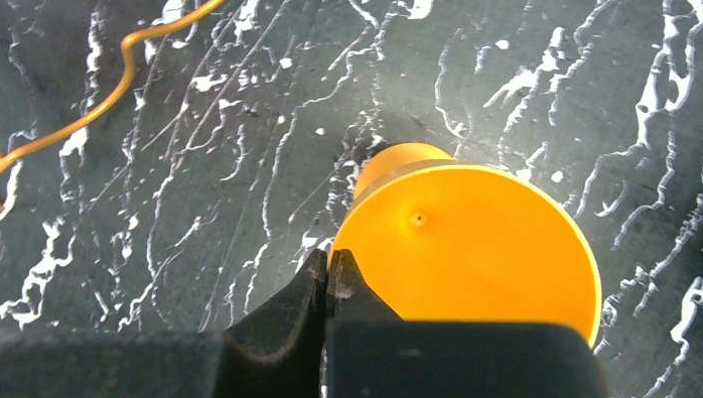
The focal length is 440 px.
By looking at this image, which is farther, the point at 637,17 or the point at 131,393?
the point at 637,17

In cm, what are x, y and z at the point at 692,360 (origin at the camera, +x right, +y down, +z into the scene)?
(23.0, 10.9, 28.9)

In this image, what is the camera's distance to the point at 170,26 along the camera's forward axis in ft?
0.884

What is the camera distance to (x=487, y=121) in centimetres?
27.8

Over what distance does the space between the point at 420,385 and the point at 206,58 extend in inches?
11.50

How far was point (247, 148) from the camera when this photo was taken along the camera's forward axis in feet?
0.956

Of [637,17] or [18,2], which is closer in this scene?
[637,17]

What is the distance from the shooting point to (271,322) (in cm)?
8.2

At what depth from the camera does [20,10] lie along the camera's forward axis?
0.948 feet

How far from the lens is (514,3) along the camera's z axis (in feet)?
0.878

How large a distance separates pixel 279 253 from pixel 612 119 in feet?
0.762

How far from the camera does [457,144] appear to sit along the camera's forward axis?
11.08 inches

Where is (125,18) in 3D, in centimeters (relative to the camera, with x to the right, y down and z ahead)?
(-14.8, -11.8, 28.5)

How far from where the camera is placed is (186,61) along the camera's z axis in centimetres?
28.6

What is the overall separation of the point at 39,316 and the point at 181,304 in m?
0.111

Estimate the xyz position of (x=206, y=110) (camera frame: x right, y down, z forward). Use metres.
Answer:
(-0.096, -0.059, 0.290)

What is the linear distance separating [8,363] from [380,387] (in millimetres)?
27

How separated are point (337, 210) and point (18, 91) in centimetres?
23.3

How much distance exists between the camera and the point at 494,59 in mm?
273

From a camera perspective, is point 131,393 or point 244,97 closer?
point 131,393

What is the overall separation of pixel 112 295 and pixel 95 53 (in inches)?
6.61

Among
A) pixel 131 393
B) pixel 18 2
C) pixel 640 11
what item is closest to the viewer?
pixel 131 393

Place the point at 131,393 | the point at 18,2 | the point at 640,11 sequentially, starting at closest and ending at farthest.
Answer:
the point at 131,393
the point at 640,11
the point at 18,2
